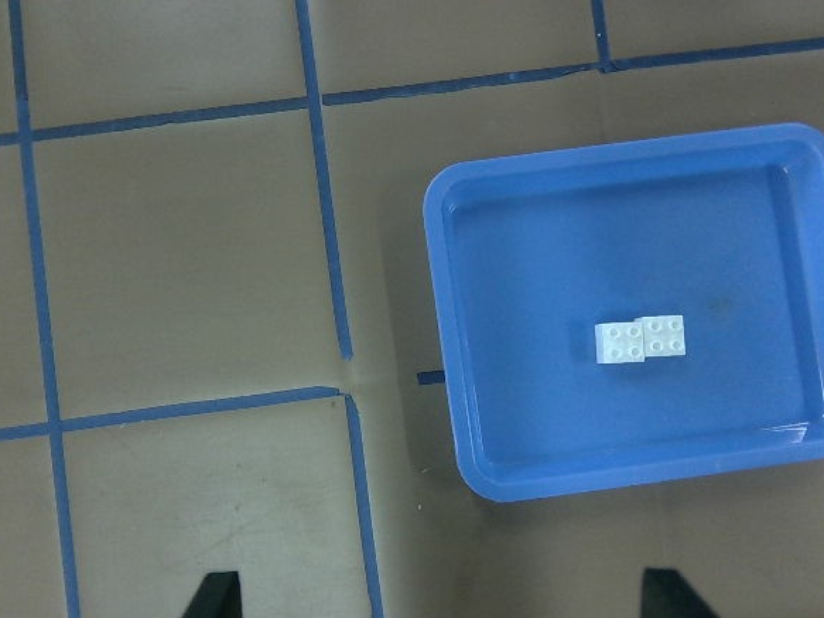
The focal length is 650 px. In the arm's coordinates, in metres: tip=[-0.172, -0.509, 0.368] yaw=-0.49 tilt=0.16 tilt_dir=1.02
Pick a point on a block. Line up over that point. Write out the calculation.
Block: pixel (621, 340)
Where the gripper would land: (406, 436)
Offset right in the picture: about 0.171 m
Offset up in the picture: about 0.075 m
Picture right, in the arm's axes = (cos(yaw), sin(yaw)) = (cos(-0.49), sin(-0.49)) = (0.882, -0.471)
Picture up, in the arm's axes = (-sin(yaw), cos(yaw)) = (0.471, 0.882)
Move = offset right * picture right + offset up * picture up = 0.171 * (0.882, -0.471) + 0.075 * (0.471, 0.882) = (0.186, -0.014) m
Goal = tip + move = (-0.172, -0.509) + (0.186, -0.014) = (0.014, -0.523) m
Distance to move = sqrt(0.186^2 + (-0.014)^2) = 0.187 m
Lined up to begin with (within 0.02 m)? 0.187 >= 0.02, so no
